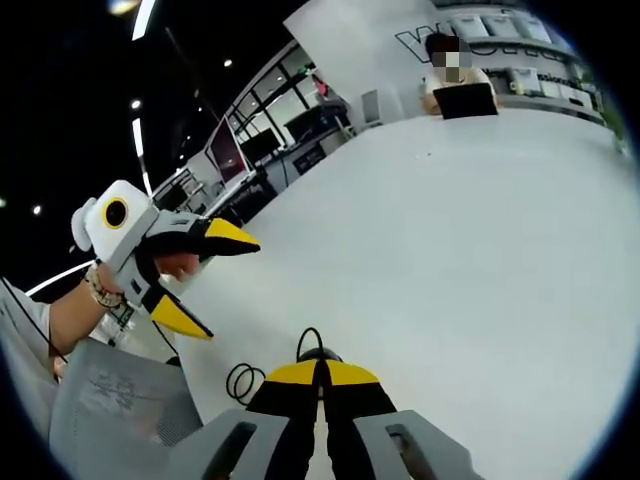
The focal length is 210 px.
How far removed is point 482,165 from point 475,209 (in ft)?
0.451

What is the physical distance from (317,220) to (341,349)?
25.7 centimetres

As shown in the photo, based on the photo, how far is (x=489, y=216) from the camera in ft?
0.594

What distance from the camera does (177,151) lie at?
3.695m

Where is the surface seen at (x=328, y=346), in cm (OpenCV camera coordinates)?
(0.6, 8.0, 17.6)

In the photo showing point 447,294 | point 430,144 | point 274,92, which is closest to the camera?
point 447,294

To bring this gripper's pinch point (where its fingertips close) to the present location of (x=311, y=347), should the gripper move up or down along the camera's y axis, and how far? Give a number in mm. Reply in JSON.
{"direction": "down", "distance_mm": 22}

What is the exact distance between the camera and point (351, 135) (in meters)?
2.183

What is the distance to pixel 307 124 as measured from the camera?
2.868 meters

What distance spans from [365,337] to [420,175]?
0.969 ft

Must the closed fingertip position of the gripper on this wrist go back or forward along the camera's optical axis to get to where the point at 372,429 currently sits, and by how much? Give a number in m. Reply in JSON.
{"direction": "back", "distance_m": 0.081}

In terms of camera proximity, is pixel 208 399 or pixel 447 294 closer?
pixel 447 294

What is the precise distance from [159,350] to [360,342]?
2.679 m

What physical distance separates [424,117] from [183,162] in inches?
225.18

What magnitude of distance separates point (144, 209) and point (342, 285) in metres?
0.218

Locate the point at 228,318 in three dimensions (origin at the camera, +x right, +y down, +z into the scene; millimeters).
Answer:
(-140, 93, 286)

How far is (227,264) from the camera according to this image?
1.476 ft

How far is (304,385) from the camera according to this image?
0.074 meters

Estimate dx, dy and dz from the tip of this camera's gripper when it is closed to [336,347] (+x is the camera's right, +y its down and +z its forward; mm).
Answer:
(9, 17, 45)

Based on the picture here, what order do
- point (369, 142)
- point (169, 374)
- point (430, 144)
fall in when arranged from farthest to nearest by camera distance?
1. point (369, 142)
2. point (430, 144)
3. point (169, 374)

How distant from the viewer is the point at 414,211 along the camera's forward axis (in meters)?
0.257

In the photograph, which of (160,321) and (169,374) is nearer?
(160,321)

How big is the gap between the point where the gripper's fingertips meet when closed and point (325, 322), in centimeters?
7.3

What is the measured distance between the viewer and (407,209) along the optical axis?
0.268m

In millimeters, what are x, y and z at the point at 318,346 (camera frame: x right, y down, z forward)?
(-3, 80, 177)

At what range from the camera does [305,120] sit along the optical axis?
2.848 metres

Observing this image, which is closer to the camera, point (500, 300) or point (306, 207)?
point (500, 300)
